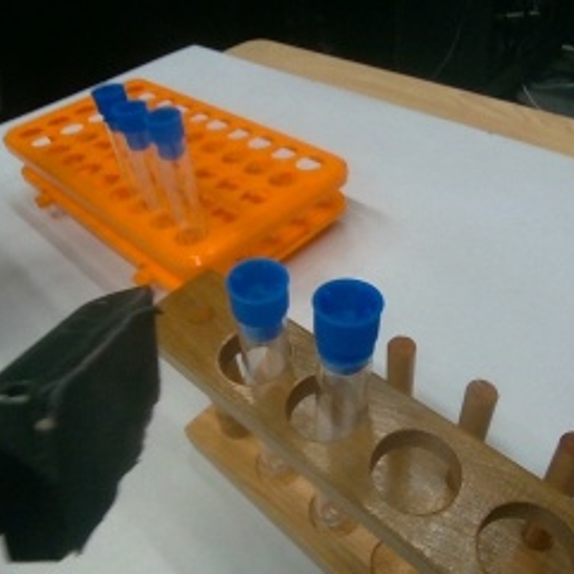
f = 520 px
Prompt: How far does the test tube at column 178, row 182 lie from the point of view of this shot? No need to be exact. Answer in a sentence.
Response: Its depth is about 25 cm.

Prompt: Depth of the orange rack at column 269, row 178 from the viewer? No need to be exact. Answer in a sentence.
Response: It's roughly 31 cm from the lens.

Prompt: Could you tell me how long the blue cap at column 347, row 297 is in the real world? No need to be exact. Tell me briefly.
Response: 2 cm end to end.

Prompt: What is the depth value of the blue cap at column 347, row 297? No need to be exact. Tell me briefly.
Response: 12 cm, roughly.

